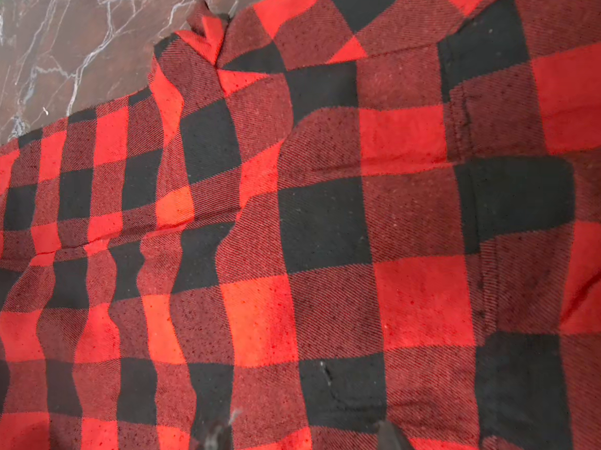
What's the depth to the surface at x=365, y=283? In centimeters, please.
I'd estimate 15.5 centimetres.
Compute the depth of the surface at x=298, y=45 in camera coordinates. In centimeters, please.
I'd estimate 19.5 centimetres.
15 centimetres — is the surface at x=52, y=275 closer than that to the camera? Reply YES or NO.
NO
Checking: how far is the surface at x=453, y=51 from my camera right now? In centimeters, please.
Roughly 15.9 centimetres from the viewpoint.
